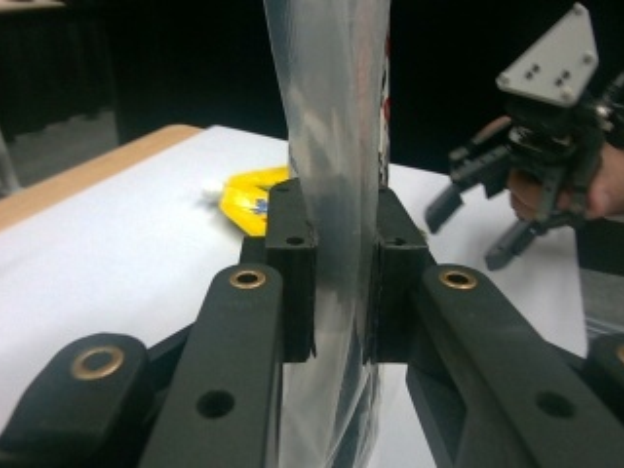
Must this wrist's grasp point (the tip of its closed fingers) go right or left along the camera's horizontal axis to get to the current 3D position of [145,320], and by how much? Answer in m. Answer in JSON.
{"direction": "left", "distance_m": 0.128}

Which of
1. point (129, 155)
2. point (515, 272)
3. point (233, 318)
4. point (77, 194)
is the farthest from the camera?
point (129, 155)

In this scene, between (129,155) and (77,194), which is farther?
(129,155)

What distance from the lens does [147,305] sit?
33.1 centimetres

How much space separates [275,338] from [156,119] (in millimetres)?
1590

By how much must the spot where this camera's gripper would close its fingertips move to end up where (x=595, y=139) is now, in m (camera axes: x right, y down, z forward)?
(0.204, -0.064, 0.202)

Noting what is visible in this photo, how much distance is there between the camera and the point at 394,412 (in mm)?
268

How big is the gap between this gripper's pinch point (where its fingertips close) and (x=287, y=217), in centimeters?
1.4

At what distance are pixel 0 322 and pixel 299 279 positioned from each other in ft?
1.051

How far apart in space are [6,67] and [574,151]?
2.467m

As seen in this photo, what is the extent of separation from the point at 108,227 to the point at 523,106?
1.262 feet

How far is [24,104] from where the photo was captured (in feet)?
6.934

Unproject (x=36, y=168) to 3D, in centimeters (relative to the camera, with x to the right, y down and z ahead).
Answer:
(-126.7, -30.0, 189.6)

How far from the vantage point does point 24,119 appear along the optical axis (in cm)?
214.2

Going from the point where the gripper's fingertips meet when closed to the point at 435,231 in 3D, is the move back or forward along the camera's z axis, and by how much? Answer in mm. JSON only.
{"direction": "forward", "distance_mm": 243}

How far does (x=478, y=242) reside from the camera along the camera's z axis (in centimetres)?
44.0

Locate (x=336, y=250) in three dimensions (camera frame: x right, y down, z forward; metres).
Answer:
(0.005, 0.004, 0.091)

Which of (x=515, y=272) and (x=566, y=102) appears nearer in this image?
(x=566, y=102)

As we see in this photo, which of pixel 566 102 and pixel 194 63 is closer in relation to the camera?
pixel 566 102

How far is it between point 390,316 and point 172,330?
0.259 meters

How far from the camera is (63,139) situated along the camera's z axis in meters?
2.206

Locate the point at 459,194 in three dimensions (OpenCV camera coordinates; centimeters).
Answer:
(11.9, -3.3, 34.7)

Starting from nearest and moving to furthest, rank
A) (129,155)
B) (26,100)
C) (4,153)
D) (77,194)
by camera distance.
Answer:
(77,194) < (129,155) < (4,153) < (26,100)

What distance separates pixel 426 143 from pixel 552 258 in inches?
17.62

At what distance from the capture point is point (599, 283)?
1.380 meters

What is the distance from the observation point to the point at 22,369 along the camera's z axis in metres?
0.273

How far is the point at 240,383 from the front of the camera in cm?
5.5
